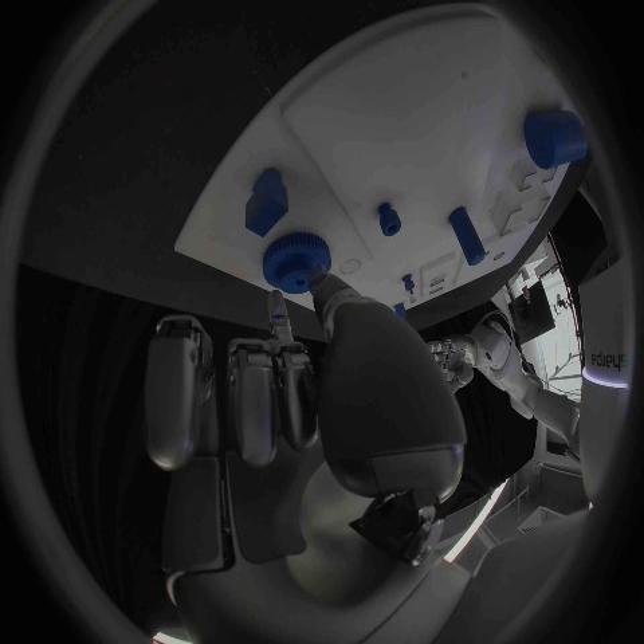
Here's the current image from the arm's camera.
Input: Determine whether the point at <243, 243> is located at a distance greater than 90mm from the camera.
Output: yes
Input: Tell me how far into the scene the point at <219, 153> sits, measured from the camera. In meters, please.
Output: That's 0.072m.
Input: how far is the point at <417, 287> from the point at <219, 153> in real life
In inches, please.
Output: Approximately 11.7in.
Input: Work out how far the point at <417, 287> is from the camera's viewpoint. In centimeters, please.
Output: Somewhere near 27.0cm.
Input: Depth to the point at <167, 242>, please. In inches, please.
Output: That's 4.1in.
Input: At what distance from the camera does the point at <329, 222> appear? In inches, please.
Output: Around 4.9in.
